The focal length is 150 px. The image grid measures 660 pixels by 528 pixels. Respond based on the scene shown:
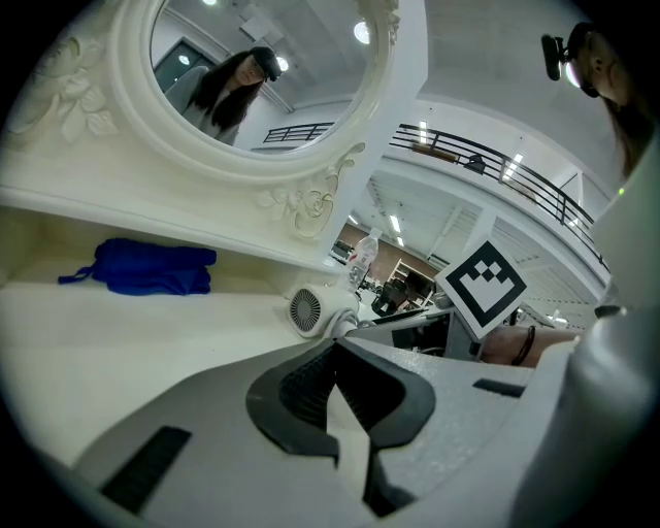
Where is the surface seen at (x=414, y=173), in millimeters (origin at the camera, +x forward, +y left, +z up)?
(2139, -1309, 1434)

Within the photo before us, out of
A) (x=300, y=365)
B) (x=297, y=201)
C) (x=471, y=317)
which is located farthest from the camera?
(x=297, y=201)

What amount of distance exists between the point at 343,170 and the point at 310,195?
0.420 ft

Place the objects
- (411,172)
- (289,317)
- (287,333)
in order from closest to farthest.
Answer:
1. (287,333)
2. (289,317)
3. (411,172)

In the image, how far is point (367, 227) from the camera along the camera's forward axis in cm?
508.2

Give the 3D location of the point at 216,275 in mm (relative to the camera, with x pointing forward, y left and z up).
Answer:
(220, 191, -21)

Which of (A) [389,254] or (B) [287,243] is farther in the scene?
(A) [389,254]

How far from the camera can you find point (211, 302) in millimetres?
171

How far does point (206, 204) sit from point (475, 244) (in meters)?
0.33

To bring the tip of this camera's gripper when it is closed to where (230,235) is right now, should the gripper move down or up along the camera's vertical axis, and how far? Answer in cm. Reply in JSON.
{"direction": "up", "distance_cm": 8.3}

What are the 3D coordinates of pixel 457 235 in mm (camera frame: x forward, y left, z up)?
(3076, -2943, 642)

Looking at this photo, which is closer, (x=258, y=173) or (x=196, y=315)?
(x=196, y=315)

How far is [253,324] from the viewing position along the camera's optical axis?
0.602ft

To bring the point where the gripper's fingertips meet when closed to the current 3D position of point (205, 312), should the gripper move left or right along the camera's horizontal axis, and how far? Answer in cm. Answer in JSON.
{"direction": "left", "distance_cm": 15.9}

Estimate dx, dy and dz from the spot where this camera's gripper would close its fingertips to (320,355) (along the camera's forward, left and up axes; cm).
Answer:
(-2.5, 1.5, -0.2)

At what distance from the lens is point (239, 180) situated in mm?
205

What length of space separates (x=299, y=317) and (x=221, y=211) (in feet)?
0.68

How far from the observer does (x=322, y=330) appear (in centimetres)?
20.3

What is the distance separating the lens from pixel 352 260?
0.44m

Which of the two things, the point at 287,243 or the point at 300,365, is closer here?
the point at 300,365

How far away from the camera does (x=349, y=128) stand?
0.32 meters

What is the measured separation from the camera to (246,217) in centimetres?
25.5

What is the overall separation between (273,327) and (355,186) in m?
0.48

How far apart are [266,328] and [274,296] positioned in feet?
0.28

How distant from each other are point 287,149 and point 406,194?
3576mm

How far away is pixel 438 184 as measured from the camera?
6.389 feet

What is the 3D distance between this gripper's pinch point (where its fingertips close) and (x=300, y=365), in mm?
47
